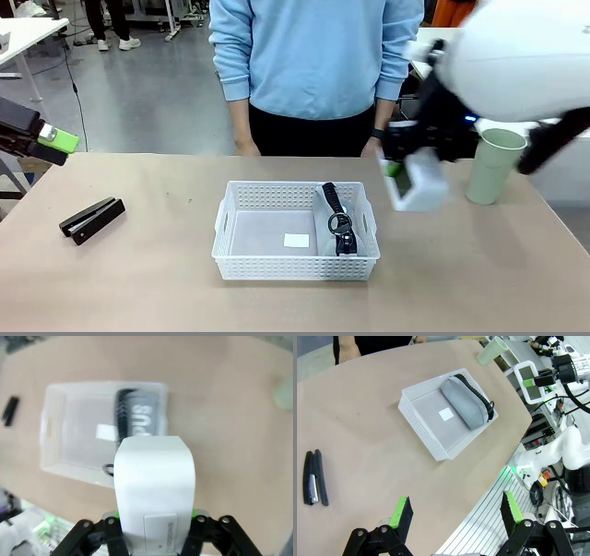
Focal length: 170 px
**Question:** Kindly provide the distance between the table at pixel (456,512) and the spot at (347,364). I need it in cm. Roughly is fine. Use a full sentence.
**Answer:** Measured in 3D, the distance from the table at pixel (456,512) to the spot at (347,364) is 55cm.

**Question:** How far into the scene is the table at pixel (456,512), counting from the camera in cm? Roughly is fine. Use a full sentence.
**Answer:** From the viewpoint of this photo, the table at pixel (456,512) is 45cm away.

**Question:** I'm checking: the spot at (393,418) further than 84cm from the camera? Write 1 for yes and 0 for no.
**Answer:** 0

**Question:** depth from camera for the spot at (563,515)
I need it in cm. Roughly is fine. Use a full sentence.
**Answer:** The camera is separated from the spot at (563,515) by 85cm.

